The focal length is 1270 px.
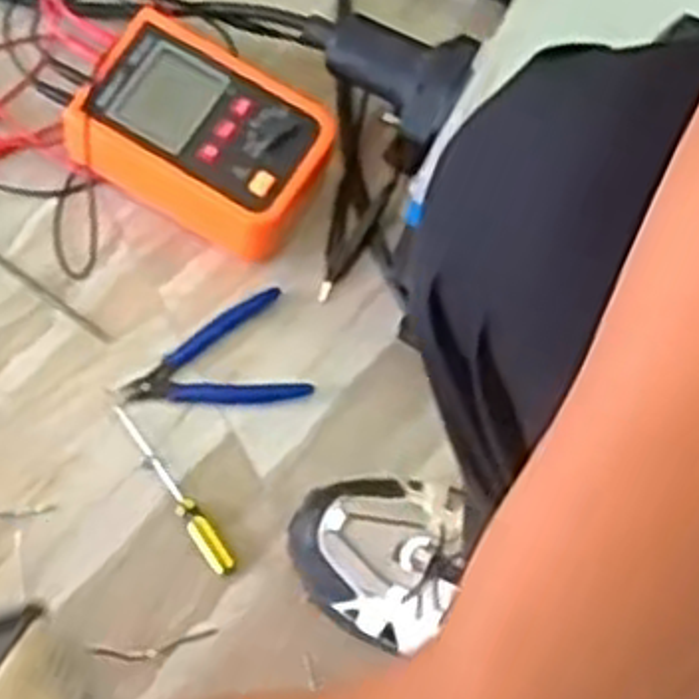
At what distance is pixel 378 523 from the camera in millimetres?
765

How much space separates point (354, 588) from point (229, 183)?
27.7 cm

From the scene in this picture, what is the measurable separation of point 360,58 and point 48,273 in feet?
0.845

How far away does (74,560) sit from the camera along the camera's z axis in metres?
0.797

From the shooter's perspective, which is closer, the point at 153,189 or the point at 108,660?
the point at 108,660

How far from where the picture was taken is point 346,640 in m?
0.798

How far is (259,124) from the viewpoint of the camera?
0.862 m

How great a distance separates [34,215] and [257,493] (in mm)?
255

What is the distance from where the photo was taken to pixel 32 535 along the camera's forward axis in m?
0.803

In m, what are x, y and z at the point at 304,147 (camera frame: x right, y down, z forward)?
(-0.031, -0.133, 0.861)

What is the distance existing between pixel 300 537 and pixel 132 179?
0.274m

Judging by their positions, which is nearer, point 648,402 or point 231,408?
point 648,402

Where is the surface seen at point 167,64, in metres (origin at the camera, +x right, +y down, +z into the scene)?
(-0.124, -0.193, 0.876)

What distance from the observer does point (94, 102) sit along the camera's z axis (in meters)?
0.852

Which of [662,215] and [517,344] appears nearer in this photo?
[662,215]

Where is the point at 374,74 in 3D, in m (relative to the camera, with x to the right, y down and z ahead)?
(0.015, -0.185, 0.883)

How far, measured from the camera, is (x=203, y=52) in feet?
2.888

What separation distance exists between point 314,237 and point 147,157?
12.7 cm

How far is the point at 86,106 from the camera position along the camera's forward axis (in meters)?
0.856

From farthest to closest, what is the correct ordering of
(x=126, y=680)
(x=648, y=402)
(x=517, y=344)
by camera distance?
1. (x=126, y=680)
2. (x=517, y=344)
3. (x=648, y=402)

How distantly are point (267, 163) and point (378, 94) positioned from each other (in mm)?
96

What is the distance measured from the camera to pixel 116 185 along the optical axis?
897mm

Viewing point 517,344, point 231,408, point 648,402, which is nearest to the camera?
point 648,402
